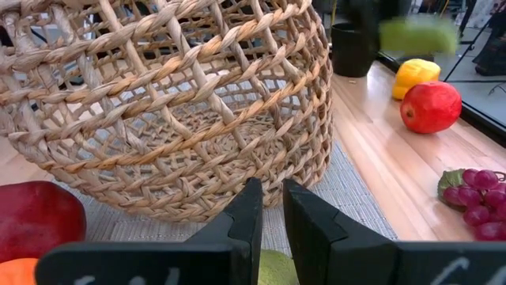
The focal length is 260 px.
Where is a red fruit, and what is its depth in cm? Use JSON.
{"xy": [431, 106], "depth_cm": 35.1}
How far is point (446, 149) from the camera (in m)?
0.350
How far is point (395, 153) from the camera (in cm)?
34.0
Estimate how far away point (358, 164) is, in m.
0.320
